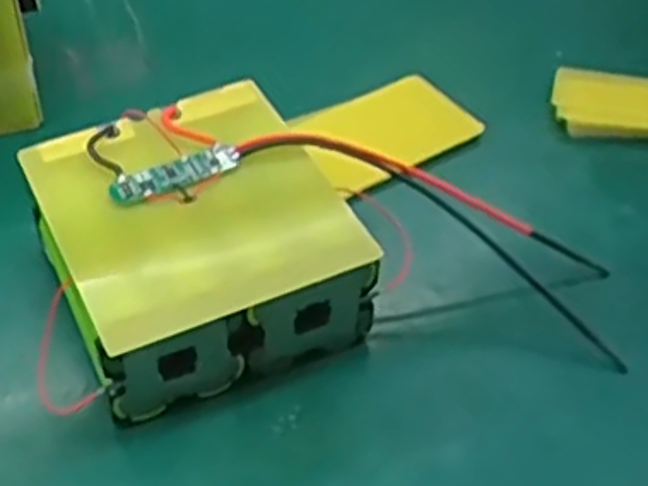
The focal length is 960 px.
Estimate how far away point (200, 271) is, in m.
0.449
